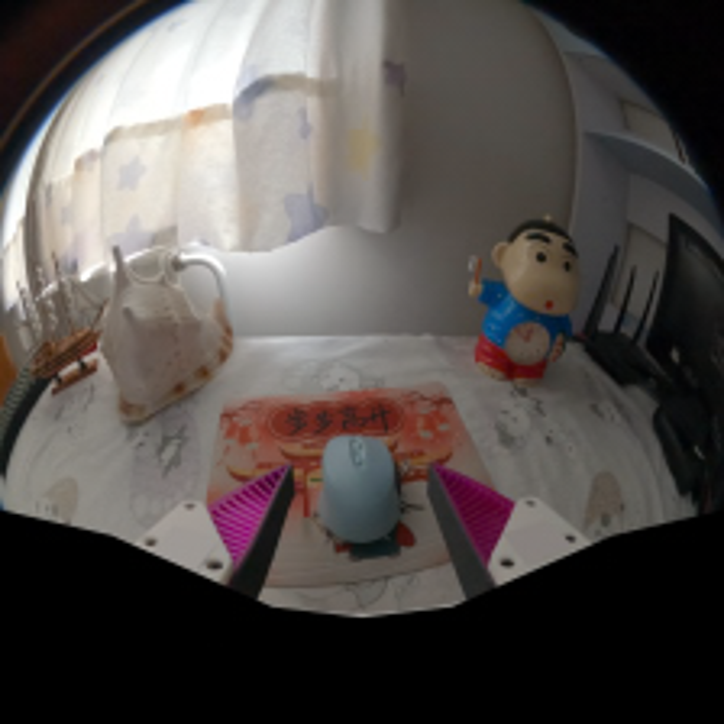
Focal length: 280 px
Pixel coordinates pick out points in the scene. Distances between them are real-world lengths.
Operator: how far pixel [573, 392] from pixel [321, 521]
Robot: 391 mm
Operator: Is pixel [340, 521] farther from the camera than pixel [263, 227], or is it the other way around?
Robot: pixel [263, 227]
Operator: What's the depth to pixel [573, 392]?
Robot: 340 mm
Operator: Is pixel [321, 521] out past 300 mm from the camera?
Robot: no
